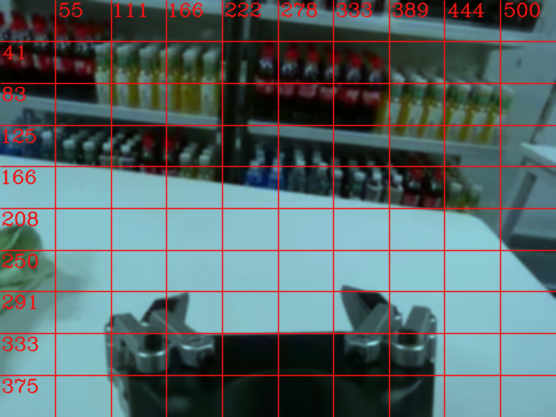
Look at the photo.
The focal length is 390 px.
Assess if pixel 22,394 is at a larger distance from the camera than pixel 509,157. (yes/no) no
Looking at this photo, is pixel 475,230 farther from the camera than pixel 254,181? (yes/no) no
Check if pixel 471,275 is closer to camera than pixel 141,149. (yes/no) yes
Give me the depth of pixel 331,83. The depth of pixel 331,83 is 1.31 meters.
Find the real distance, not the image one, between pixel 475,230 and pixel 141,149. The straight-line distance between pixel 475,230 and pixel 141,149 is 1.18 meters.
